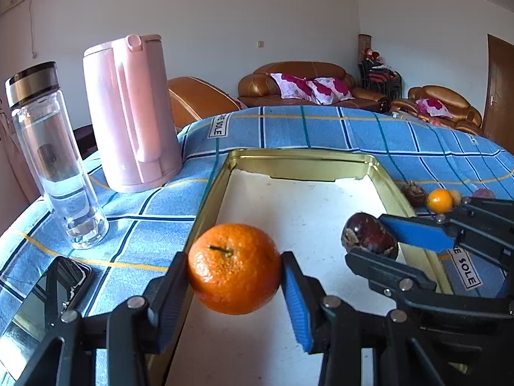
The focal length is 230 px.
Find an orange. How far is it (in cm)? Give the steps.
Location: (233, 261)
Opposite edges: (188, 269), (281, 269)
Size in pixels = 281 - 188 = 93 px
True size: about 4.3 cm
Distance from the camera = focal length * true size / size in pixels = 230 * 4.3 / 93 = 10.6 cm
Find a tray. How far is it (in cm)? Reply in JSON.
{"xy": [233, 372], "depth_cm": 12.3}
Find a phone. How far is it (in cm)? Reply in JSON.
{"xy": [62, 286], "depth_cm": 17.9}
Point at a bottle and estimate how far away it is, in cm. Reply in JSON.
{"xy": [58, 169], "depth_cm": 19.5}
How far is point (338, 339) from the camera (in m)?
0.057
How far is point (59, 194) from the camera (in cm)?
20.4
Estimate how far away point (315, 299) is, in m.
0.078
